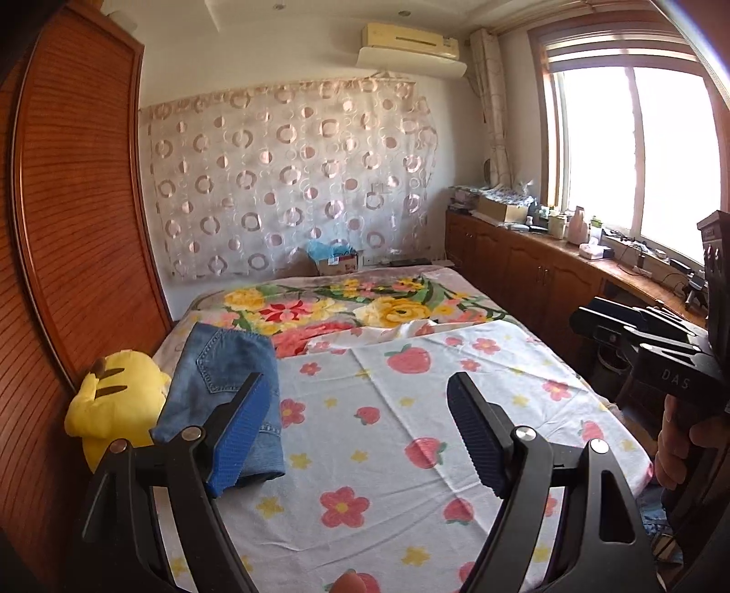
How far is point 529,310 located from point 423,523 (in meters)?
1.624

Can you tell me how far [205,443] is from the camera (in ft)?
0.212

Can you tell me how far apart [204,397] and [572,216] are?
1.904 meters

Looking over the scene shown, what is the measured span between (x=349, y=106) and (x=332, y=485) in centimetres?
220.3

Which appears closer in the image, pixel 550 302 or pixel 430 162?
pixel 550 302

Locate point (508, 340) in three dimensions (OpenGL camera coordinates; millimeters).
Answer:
(303, -66, -513)

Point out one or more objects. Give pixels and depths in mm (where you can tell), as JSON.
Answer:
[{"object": "yellow plush toy", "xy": [114, 402]}, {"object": "jeans", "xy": [224, 397]}, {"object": "bed", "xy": [407, 418], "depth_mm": 359}]

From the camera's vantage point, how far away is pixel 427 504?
0.793 ft

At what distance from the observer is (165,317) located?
3.640ft

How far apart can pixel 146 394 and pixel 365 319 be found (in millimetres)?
851

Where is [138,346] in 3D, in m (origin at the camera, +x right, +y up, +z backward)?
(-0.845, -0.149, -0.833)

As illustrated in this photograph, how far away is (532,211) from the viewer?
5.324 ft

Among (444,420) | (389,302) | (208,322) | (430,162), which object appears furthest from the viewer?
(430,162)

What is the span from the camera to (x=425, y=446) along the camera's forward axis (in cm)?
31.4

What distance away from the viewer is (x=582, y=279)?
1.089 metres

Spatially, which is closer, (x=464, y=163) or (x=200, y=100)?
(x=200, y=100)

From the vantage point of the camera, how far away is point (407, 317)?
1159 mm

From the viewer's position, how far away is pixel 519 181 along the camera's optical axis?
1.762m
